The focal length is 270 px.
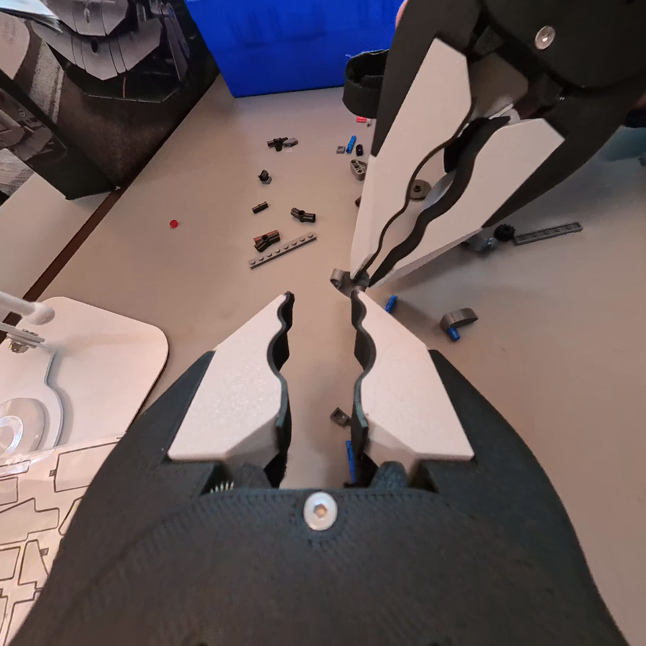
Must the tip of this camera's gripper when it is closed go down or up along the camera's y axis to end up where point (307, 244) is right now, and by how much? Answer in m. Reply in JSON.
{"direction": "up", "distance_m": 0.055}

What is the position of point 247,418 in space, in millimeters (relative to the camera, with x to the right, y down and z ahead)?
(-20, 25, 70)

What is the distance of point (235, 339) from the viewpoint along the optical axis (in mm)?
98

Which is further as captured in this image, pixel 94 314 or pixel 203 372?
pixel 94 314

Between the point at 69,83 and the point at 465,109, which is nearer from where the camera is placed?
the point at 465,109

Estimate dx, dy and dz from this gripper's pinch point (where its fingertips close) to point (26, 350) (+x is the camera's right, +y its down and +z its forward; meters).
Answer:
(-0.238, 0.037, 0.066)

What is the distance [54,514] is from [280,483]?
5.80 inches

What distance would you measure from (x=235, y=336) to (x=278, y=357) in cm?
1.8

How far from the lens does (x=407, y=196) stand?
0.413ft

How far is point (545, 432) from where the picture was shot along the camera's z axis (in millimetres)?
156

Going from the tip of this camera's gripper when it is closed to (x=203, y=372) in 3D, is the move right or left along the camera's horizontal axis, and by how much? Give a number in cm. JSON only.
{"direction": "left", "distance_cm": 3.7}

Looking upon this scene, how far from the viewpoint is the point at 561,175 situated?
0.113m

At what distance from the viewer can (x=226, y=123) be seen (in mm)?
347

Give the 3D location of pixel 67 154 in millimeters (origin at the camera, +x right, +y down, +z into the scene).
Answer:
(-268, -176, 284)

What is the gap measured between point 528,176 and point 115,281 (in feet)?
1.061

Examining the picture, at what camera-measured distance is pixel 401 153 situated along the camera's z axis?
118mm

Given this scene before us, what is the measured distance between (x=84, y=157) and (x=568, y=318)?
1.524 feet

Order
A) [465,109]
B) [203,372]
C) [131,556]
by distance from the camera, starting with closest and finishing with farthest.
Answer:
[131,556] < [203,372] < [465,109]

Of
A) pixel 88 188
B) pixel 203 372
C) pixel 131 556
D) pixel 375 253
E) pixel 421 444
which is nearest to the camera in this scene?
pixel 131 556

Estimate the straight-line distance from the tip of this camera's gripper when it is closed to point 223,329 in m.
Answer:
0.108

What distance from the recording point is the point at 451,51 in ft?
0.323

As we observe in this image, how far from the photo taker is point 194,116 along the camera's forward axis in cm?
36.7

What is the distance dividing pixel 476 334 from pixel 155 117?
439 millimetres

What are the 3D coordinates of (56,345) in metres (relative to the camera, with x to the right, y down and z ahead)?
(-0.232, 0.019, 0.236)

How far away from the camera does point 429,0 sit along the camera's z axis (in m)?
0.093

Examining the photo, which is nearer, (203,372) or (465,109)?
(203,372)

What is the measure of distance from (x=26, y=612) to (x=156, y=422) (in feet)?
0.690
